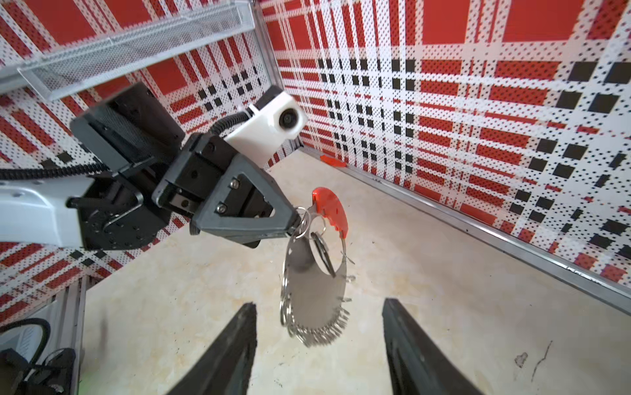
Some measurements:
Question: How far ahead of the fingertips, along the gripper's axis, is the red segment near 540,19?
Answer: 0.260 meters.

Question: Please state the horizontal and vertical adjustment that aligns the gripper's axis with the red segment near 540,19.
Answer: Right by 0.269 meters and up by 0.142 meters.

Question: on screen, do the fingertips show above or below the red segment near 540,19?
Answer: Below.

